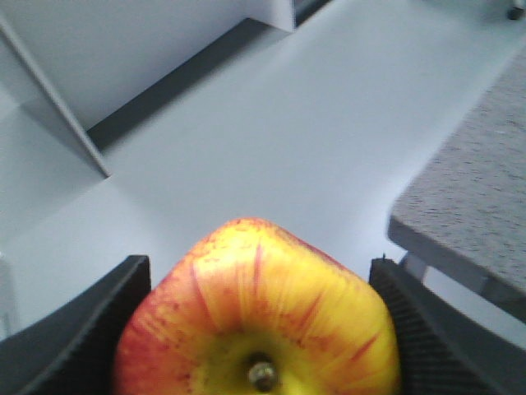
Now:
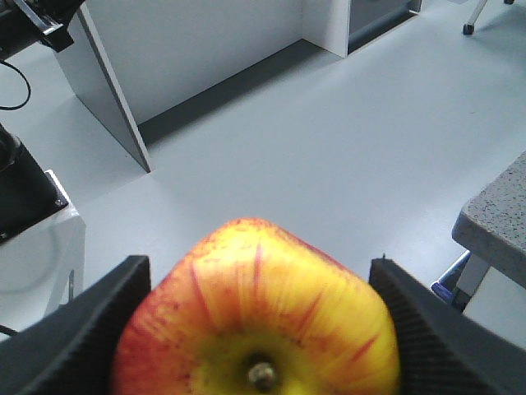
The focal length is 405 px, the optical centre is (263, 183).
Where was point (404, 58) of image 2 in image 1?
[353, 25]
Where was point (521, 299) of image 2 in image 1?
[462, 293]
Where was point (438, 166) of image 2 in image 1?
[396, 133]
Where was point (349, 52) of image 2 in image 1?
[297, 25]
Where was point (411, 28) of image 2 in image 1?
out of view
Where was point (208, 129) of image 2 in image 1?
[162, 124]
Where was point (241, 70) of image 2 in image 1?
[189, 57]
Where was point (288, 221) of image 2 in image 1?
[255, 209]
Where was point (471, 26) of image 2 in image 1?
out of view
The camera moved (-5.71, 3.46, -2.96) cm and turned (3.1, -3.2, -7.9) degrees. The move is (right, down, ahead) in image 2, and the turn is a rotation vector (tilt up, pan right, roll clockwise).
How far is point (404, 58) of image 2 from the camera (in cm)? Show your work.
In image 1: (353, 25)
Lens distortion: small
Without the rotation = (353, 25) rotated by (-3.1, 3.2, 7.9) degrees = (395, 63)
Disparity in x = 395 - 404 = -9 px, too small to triangulate
Estimated depth ≈ 206.4 cm
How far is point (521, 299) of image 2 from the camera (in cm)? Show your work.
In image 1: (462, 293)
Lens distortion: small
Without the rotation = (462, 293) rotated by (-3.1, 3.2, 7.9) degrees = (475, 350)
Disparity in y = 350 - 299 = 51 px
Pixels from centre = 350 - 183 = 167 px
Depth = (focal length · move down - pixels from centre · move ahead) / disparity = (405 · 3.46 - 167 · (-2.96)) / 51 = (1401.3 - (-494.32)) / 51 = 1895.62 / 51 = 37.2 cm
